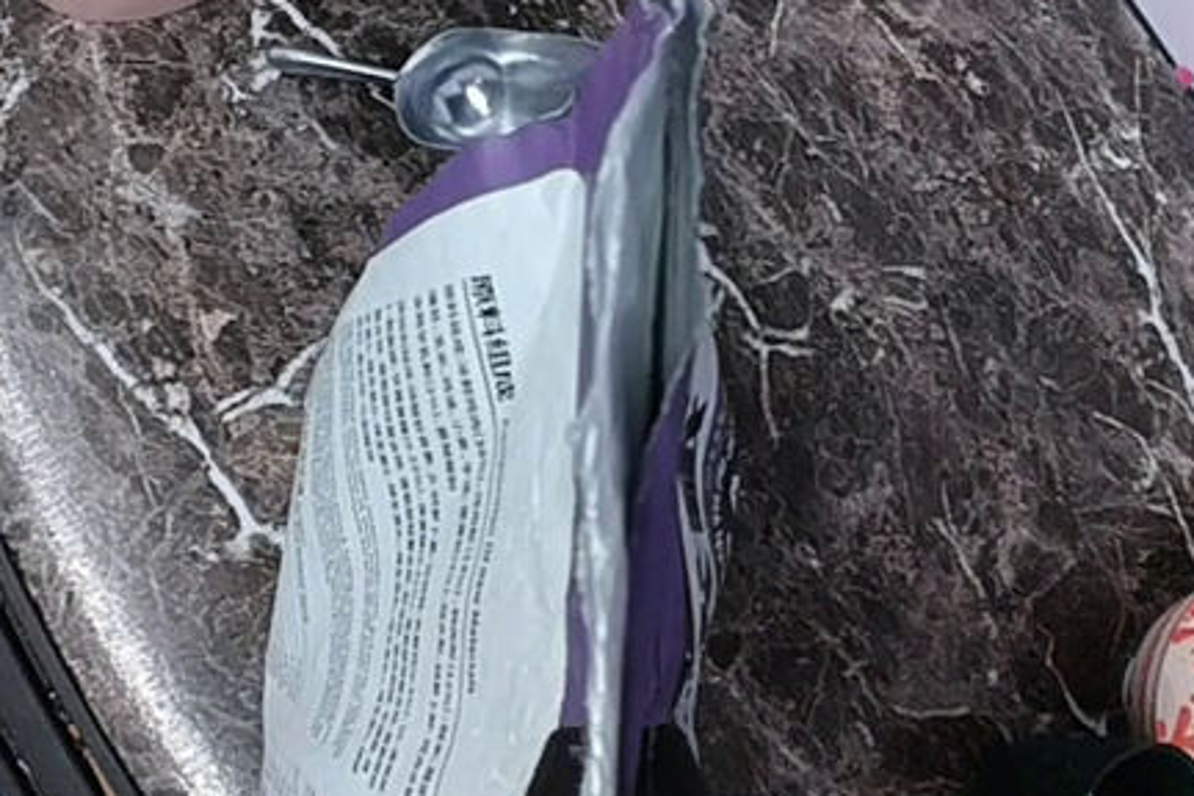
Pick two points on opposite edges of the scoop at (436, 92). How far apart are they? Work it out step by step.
True size ≈ 4.9 cm
Edges: (431, 39), (443, 149)
Size in the image = √((443 - 431)² + (149 - 39)²) = 111 px
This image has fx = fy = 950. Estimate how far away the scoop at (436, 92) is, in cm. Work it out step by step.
Distance from the camera = focal length × true size / size in the image = 950 × 4.9 / 111 = 41.9 cm
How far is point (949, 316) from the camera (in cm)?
45.1
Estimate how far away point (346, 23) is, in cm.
42.4
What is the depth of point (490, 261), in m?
0.144
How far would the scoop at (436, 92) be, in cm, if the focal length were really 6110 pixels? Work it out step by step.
Distance from the camera = focal length × true size / size in the image = 6110 × 4.9 / 111 = 269.7 cm
